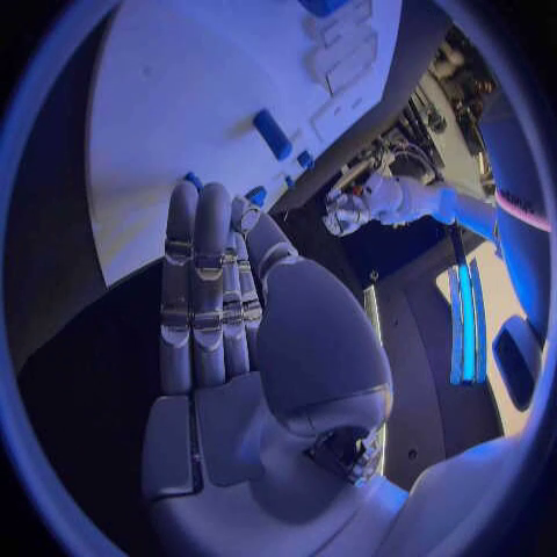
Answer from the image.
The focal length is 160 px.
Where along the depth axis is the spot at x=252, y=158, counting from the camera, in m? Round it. 0.17m.
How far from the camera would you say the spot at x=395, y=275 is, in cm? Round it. 235cm.
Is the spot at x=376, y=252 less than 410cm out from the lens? Yes.
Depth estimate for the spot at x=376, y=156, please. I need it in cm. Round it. 117cm.
